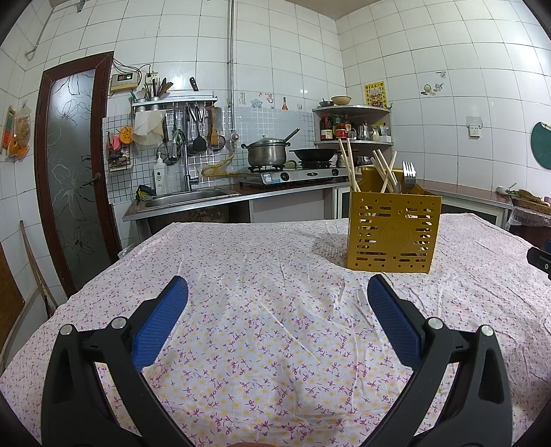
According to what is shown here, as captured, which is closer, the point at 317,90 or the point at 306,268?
the point at 306,268

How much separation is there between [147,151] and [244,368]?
1.478 meters

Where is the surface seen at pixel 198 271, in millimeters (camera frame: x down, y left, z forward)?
(81, 129, 344)

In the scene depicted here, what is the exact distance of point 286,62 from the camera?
5.187 ft

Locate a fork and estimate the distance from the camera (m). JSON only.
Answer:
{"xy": [409, 172], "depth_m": 0.333}

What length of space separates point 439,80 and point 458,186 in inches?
36.06

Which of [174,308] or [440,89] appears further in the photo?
[440,89]

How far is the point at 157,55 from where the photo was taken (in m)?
1.038

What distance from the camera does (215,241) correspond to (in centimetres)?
47.5

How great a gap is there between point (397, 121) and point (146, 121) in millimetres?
2018

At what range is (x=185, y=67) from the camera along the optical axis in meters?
1.184

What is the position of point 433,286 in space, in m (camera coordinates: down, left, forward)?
(0.097, -0.238, 0.257)

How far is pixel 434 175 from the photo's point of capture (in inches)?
57.42

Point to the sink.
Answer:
(192, 198)

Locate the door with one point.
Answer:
(75,168)

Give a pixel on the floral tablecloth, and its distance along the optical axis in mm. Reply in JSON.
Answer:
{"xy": [263, 309], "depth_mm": 255}

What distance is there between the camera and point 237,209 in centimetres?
114.7

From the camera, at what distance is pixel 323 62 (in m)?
1.777

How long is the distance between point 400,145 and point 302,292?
6.377 feet

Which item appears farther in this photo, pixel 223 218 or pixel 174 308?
pixel 223 218

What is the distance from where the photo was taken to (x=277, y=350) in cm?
19.2
